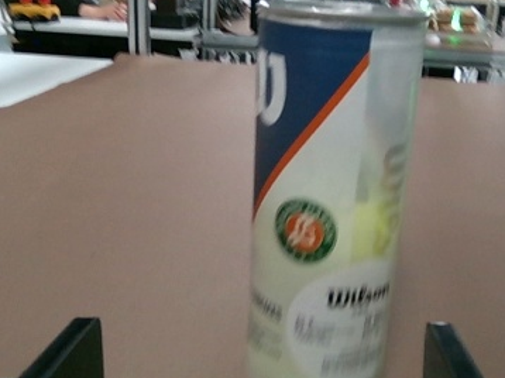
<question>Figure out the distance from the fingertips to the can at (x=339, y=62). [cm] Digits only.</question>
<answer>10.7</answer>
